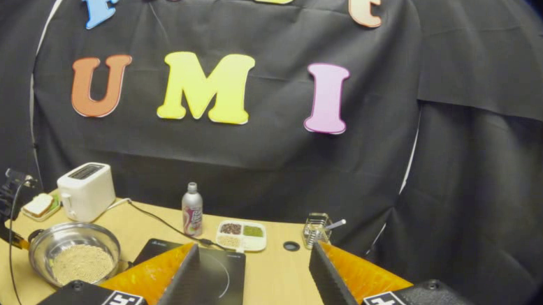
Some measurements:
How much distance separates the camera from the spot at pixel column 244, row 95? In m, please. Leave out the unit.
0.821

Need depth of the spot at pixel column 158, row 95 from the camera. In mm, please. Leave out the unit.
773

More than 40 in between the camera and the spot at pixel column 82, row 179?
no

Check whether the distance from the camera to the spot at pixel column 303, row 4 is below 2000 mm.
yes

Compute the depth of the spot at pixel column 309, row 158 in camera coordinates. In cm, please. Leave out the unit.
88.7

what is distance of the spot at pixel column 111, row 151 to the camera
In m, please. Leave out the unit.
0.774

